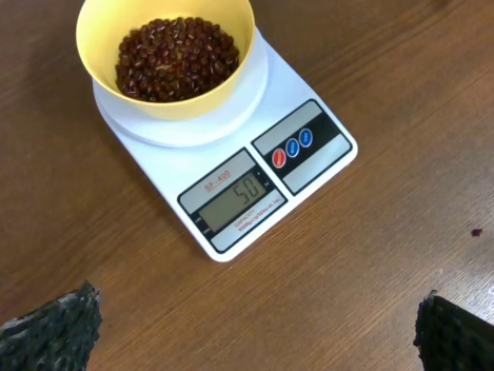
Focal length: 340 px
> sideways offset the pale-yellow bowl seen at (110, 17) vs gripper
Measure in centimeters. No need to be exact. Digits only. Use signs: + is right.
-11
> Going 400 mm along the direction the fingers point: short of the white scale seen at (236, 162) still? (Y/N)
N
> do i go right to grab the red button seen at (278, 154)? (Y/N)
Y
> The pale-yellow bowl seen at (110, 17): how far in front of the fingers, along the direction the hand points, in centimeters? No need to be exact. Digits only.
21
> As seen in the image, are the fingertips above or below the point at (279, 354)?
above
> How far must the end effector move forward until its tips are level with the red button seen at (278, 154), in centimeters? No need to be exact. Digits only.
19
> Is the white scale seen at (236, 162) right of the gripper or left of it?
left
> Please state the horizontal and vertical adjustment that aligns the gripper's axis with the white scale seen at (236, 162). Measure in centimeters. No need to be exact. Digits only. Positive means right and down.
[-2, 3]
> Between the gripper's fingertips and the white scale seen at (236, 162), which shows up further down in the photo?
the gripper's fingertips
